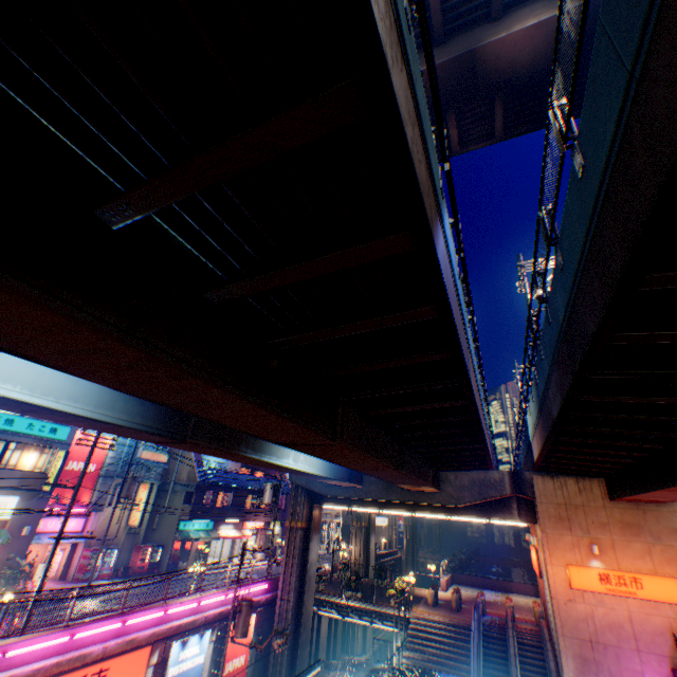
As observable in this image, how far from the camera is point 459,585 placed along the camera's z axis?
112 ft

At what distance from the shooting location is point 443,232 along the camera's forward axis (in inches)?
224

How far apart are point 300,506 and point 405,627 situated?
11.6 metres

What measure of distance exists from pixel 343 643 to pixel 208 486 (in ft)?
67.8

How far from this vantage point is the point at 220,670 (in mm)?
18359

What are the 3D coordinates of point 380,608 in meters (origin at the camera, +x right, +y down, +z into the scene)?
(3.02, 19.52, 24.45)

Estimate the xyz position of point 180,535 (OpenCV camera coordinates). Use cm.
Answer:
(-1416, 1767, 3031)

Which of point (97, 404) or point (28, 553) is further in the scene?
point (28, 553)

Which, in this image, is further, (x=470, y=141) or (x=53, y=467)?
(x=53, y=467)

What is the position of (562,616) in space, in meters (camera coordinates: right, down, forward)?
(11.39, 14.14, 17.23)

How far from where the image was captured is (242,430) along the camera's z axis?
8.41 meters

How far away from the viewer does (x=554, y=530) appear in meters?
18.8

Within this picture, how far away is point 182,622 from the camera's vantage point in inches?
703

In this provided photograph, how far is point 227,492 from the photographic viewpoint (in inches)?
1480

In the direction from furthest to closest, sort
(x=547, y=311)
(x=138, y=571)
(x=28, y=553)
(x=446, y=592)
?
(x=446, y=592), (x=138, y=571), (x=28, y=553), (x=547, y=311)

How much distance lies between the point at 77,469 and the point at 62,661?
50.6ft

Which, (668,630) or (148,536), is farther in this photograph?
(148,536)

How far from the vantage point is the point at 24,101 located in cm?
304

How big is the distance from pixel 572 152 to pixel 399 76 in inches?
163

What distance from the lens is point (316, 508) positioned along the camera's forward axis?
2695 cm

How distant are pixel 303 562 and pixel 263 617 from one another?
13.9 feet

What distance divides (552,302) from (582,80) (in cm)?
1419

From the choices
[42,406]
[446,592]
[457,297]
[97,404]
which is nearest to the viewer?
[457,297]
